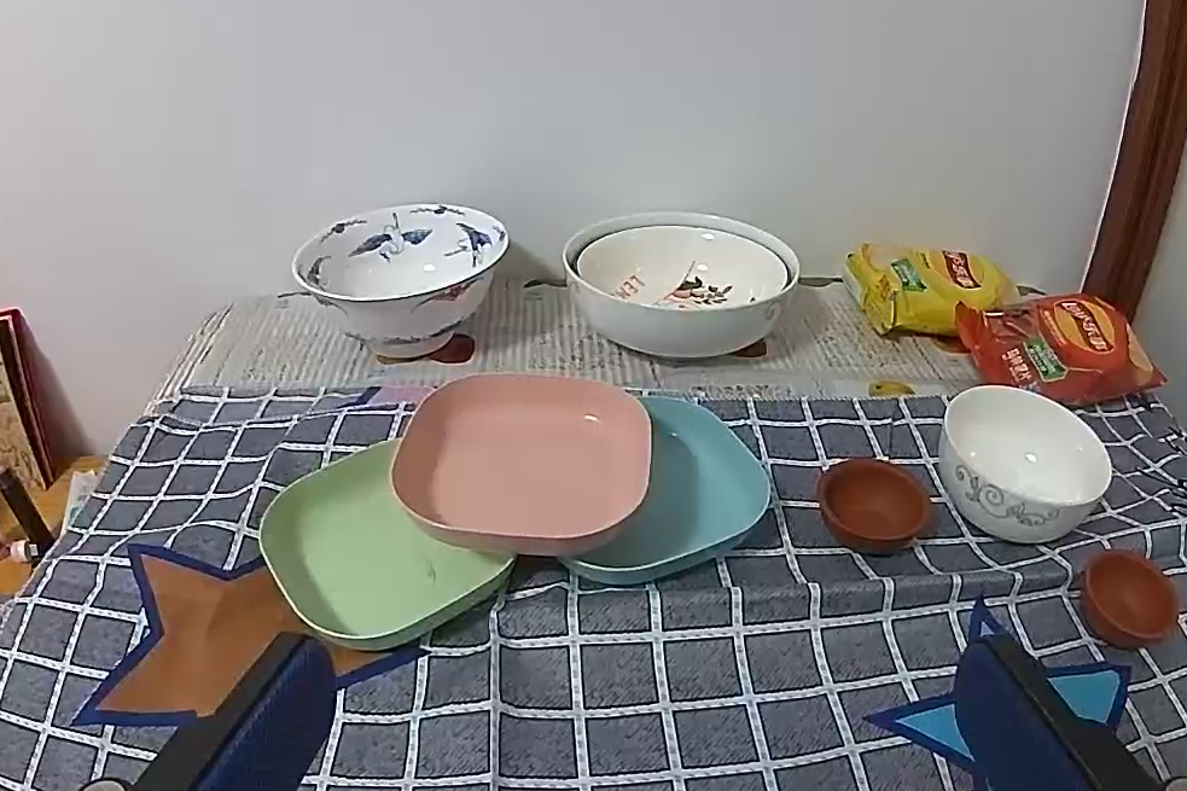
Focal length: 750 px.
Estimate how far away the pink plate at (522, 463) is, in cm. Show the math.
True size ~ 14.6 cm
Opposite edges: (397, 450), (648, 475)
Apparent size = sqrt((648 - 397)**2 + (475 - 450)**2) = 252 px
Depth = focal length * true size / apparent size = 750 * 14.6 / 252 = 43.5 cm
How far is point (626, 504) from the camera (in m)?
0.40
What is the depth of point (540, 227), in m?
0.68
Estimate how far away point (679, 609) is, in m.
0.38
